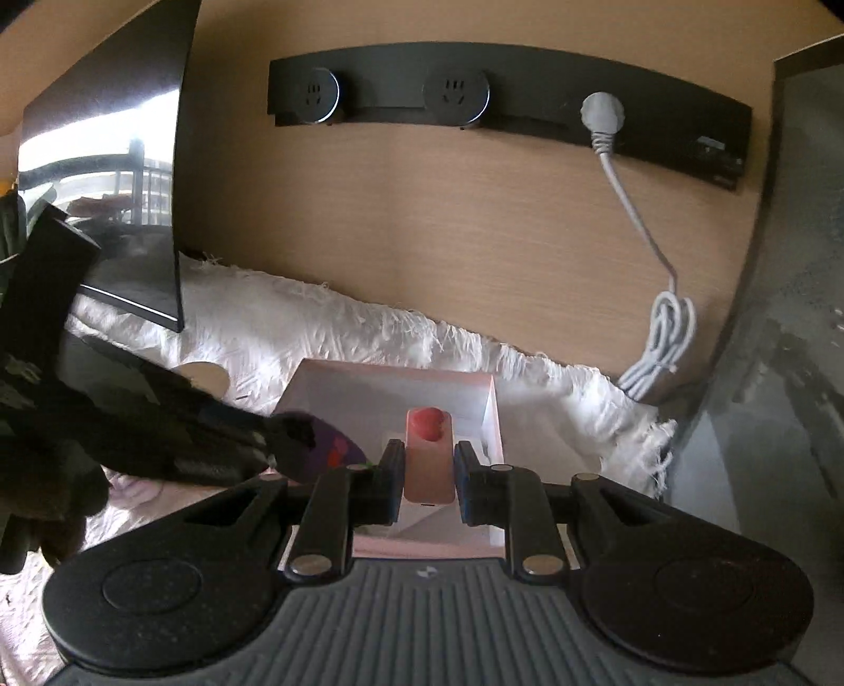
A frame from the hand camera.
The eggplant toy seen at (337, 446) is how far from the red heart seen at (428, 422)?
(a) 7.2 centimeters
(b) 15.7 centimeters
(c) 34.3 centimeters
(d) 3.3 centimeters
b
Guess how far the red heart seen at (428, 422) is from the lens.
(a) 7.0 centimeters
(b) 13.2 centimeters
b
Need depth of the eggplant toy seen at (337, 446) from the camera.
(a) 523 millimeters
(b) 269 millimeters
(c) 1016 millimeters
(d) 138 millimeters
b
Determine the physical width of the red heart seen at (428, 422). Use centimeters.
1.1 centimeters
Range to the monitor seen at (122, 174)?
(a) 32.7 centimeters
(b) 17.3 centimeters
a
